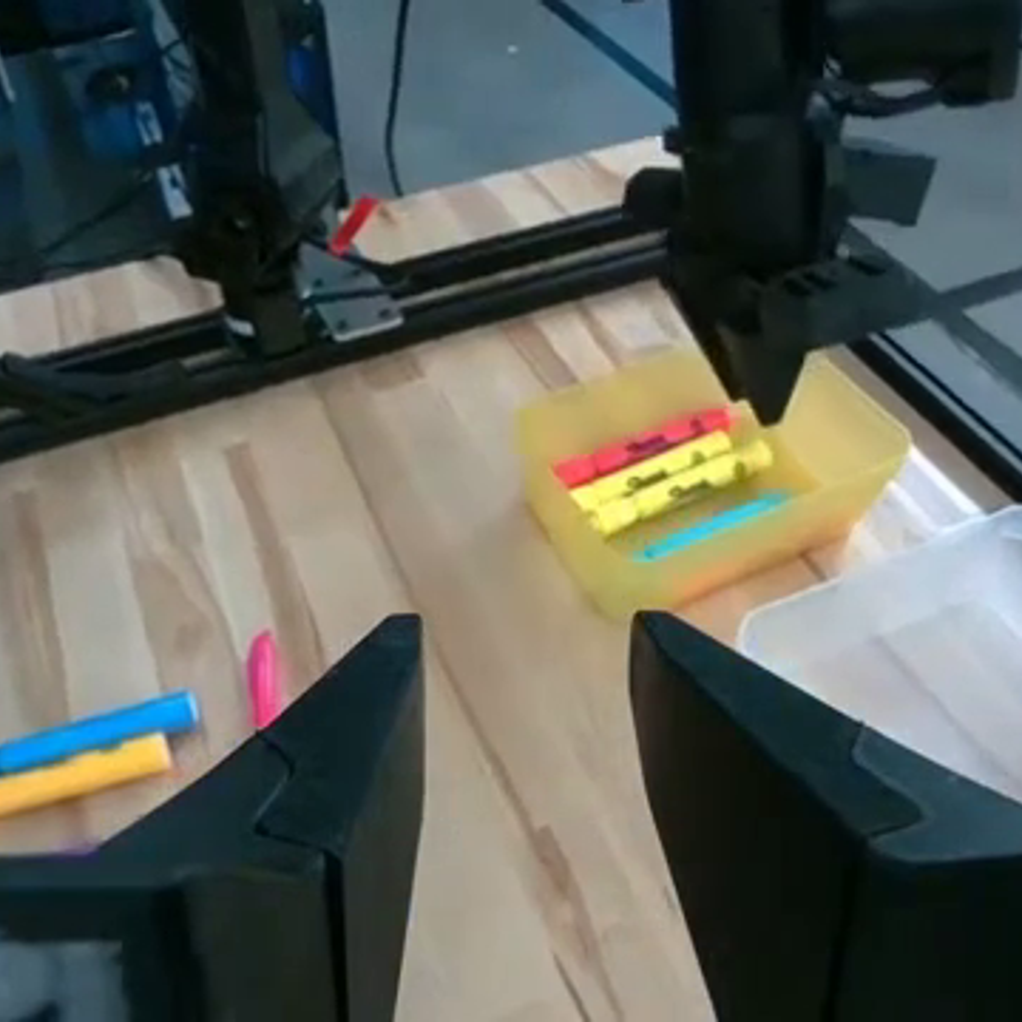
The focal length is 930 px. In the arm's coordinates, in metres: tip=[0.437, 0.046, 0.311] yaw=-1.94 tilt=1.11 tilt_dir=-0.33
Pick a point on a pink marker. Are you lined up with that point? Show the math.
Pink marker: at (265, 654)
Going straight down, the gripper lands: below the picture
Offset right in the picture ≈ -0.136 m
Offset up in the picture ≈ 0.210 m
Picture right, in the arm's axes = (cos(yaw), sin(yaw)) = (cos(-1.94), sin(-1.94)) = (-0.361, -0.933)
Picture up, in the arm's axes = (-sin(yaw), cos(yaw)) = (0.933, -0.361)
Move = offset right × picture right + offset up × picture up = -0.136 × (-0.361, -0.933) + 0.210 × (0.933, -0.361) = (0.245, 0.051) m
Target = tip + move = (0.437, 0.046) + (0.245, 0.051) = (0.682, 0.097) m
Length of the move = √(0.245² + 0.051²) = 0.250 m
Lined up (within 0.02 m)? 0.250 ≥ 0.02, so no
